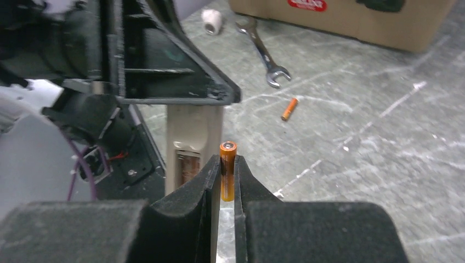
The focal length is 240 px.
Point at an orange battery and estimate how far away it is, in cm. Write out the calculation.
Location: (284, 117)
Edges: (283, 120), (296, 98)
Size in the image = √((296 − 283)² + (120 − 98)²) = 26 px
True size ≈ 4.5 cm
Depth = focal length × true size / size in the image = 240 × 4.5 / 26 = 41.5 cm
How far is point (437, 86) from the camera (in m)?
0.373
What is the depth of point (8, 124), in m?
0.577
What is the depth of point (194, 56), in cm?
17.3
